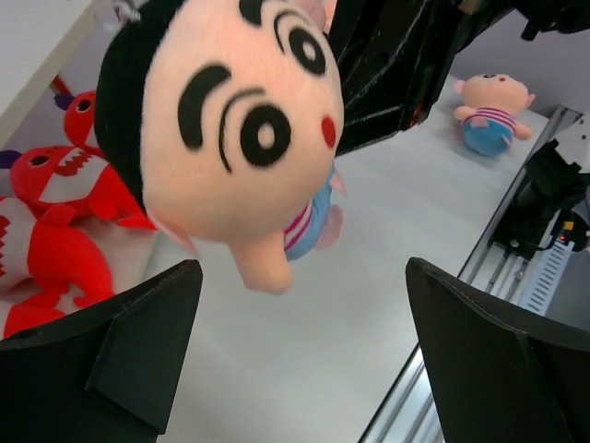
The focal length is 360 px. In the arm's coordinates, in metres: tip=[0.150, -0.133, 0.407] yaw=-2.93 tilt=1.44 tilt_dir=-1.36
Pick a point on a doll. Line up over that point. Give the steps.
Doll: pixel (240, 120)
Spot straight below the gripper: (308, 394)
Offset right in the image ≈ -0.021 m
Offset up in the image ≈ 0.035 m
Image right, in the arm's axes = (cos(yaw), sin(yaw)) = (cos(-2.93), sin(-2.93)) = (-0.978, -0.210)
Image up, in the arm's axes = (-sin(yaw), cos(yaw)) = (0.210, -0.978)
Move = offset right × image right + offset up × image up = -0.021 × (-0.978, -0.210) + 0.035 × (0.210, -0.978) = (0.028, -0.030) m
New position = tip + move = (0.150, -0.133) + (0.028, -0.030) = (0.178, -0.163) m
Distance to move = √(0.028² + (-0.030)²) = 0.041 m
Lined up to begin with (within 0.02 m)? 0.041 ≥ 0.02, so no
